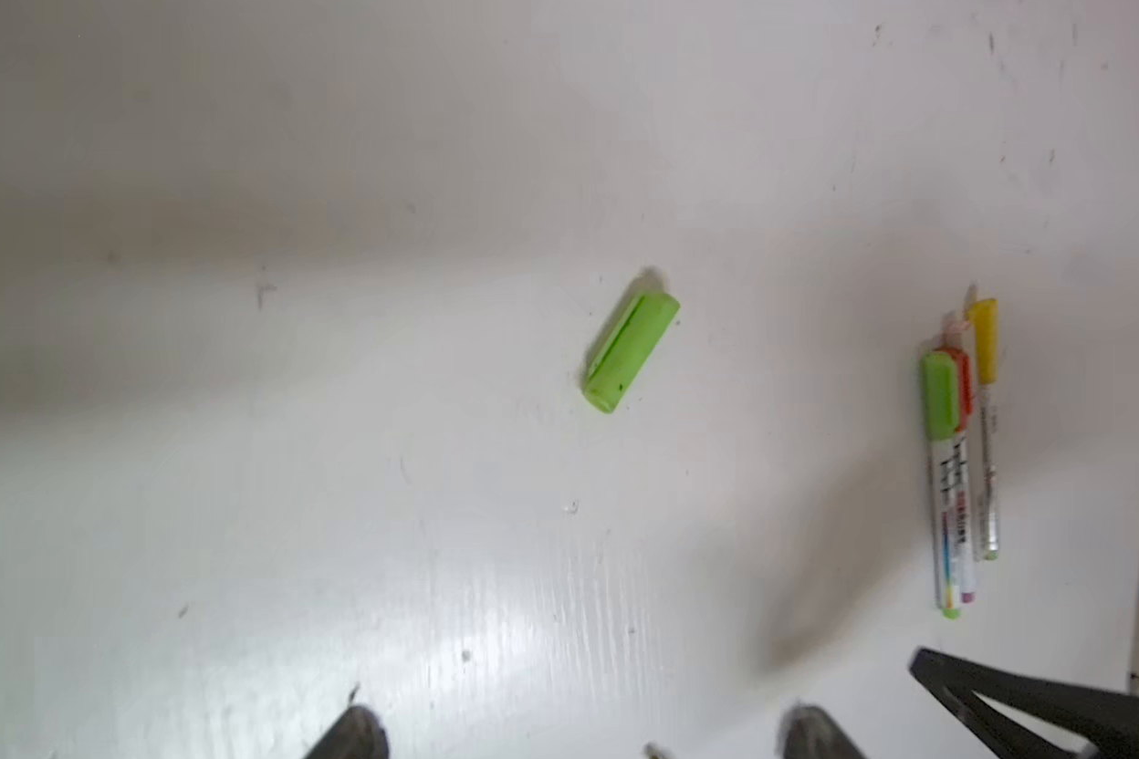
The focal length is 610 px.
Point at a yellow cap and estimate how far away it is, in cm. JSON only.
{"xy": [982, 314], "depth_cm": 31.0}
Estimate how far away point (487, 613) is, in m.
0.18
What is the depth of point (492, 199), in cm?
16.9
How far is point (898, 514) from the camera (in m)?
0.30
